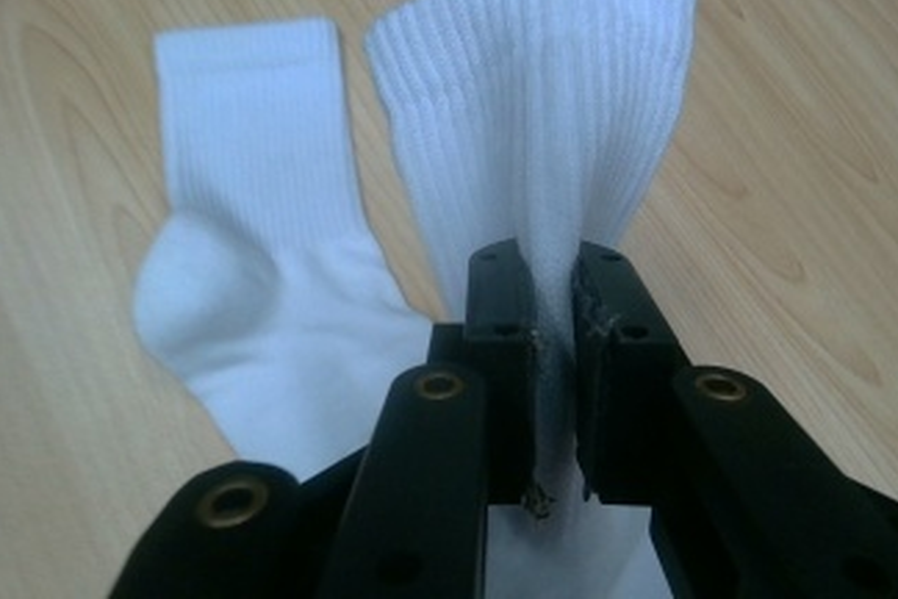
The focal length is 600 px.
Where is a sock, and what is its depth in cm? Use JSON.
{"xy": [275, 317], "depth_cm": 21.7}
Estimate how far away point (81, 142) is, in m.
0.229
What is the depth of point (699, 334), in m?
0.241
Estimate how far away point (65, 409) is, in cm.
20.2
